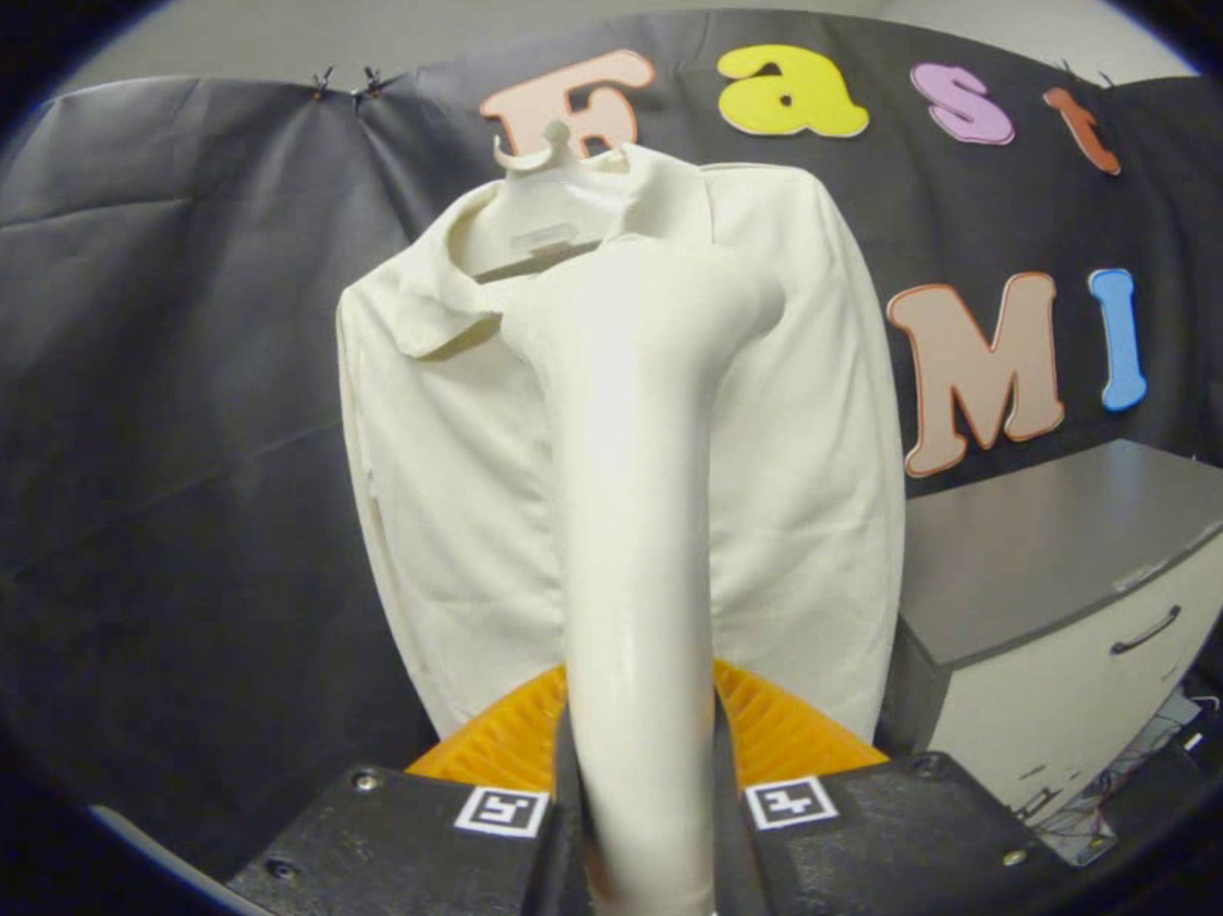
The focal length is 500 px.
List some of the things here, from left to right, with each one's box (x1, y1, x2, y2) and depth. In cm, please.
1. white shirt: [337, 145, 904, 739]; 32.2 cm
2. white clothes hanger: [450, 119, 628, 280]; 30.3 cm
3. orange letter: [479, 49, 656, 157]; 55.2 cm
4. orange letter: [886, 273, 1064, 477]; 62.0 cm

